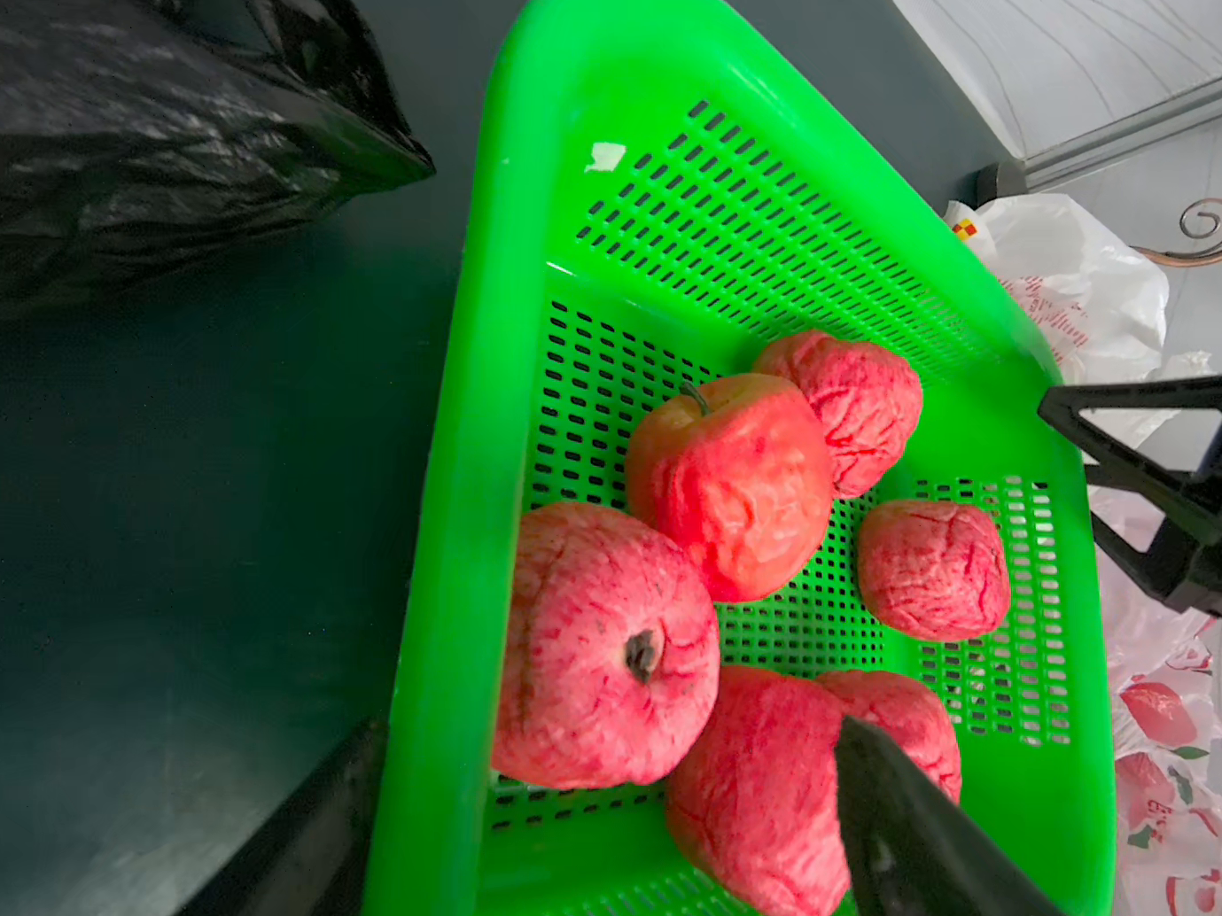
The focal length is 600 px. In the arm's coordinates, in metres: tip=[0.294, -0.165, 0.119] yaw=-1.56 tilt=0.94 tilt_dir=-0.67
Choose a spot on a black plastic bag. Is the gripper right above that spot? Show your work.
Black plastic bag: pixel (28, 144)
Spot straight below the gripper: (382, 671)
Offset right in the image ~ -0.086 m
Offset up in the image ~ 0.096 m
Image right, in the arm's axes = (cos(yaw), sin(yaw)) = (cos(-1.56), sin(-1.56)) = (0.011, -1.000)
Image up, in the arm's axes = (-sin(yaw), cos(yaw)) = (1.000, 0.011)
Move = offset right * image right + offset up * image up = -0.086 * (0.011, -1.000) + 0.096 * (1.000, 0.011) = (0.095, 0.087) m
Target = tip + move = (0.294, -0.165) + (0.095, 0.087) = (0.389, -0.078) m
Length of the move = sqrt(0.095**2 + 0.087**2) = 0.129 m
Lined up (within 0.02 m)? 0.129 >= 0.02, so no
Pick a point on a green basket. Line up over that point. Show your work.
Green basket: pixel (749, 233)
Spot straight below the gripper: (382, 671)
Offset right in the image ~ 0.089 m
Offset up in the image ~ 0.133 m
Image right, in the arm's axes = (cos(yaw), sin(yaw)) = (cos(-1.56), sin(-1.56)) = (0.011, -1.000)
Image up, in the arm's axes = (-sin(yaw), cos(yaw)) = (1.000, 0.011)
Move = offset right * image right + offset up * image up = 0.089 * (0.011, -1.000) + 0.133 * (1.000, 0.011) = (0.134, -0.088) m
Target = tip + move = (0.294, -0.165) + (0.134, -0.088) = (0.428, -0.253) m
Length of the move = sqrt(0.134**2 + (-0.088)**2) = 0.160 m
Already lined up (within 0.02 m)? 0.160 >= 0.02, so no
